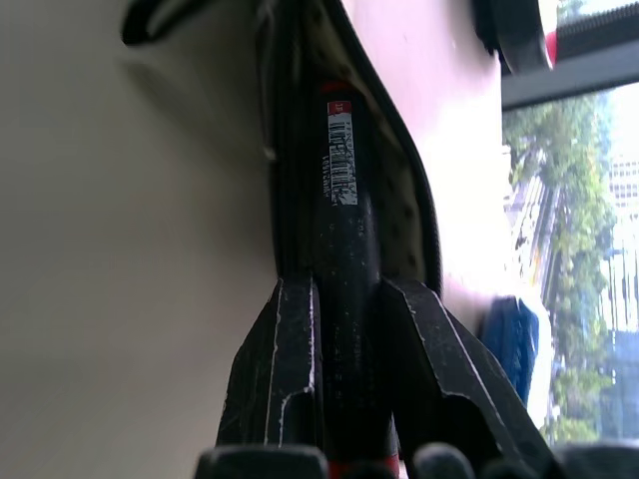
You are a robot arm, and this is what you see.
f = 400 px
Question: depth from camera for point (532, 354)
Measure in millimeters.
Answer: The camera is 399 mm from point (532, 354).

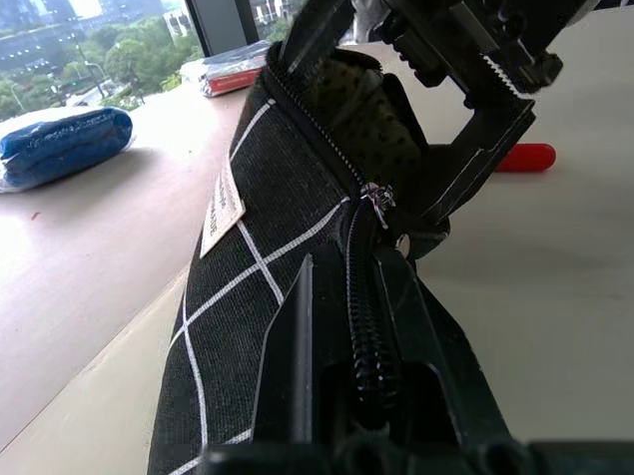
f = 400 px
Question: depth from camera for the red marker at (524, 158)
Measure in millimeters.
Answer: The camera is 242 mm from the red marker at (524, 158).

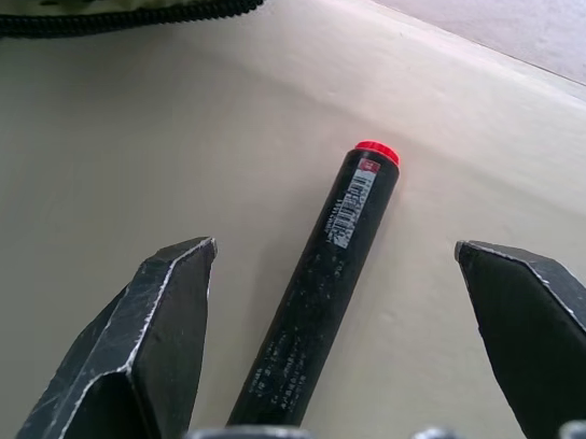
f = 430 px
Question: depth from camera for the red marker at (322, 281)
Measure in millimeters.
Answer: The camera is 127 mm from the red marker at (322, 281).

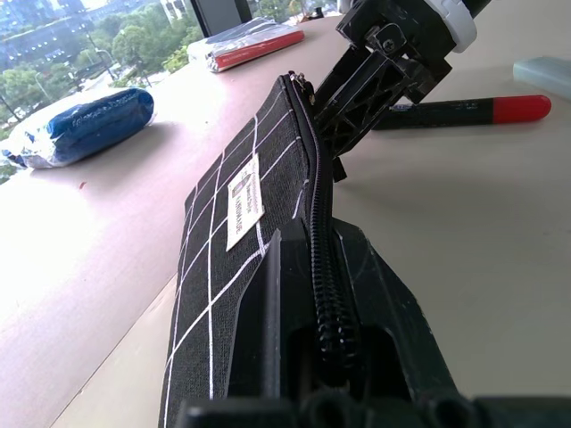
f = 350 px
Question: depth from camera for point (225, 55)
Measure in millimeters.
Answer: The camera is 587 mm from point (225, 55).

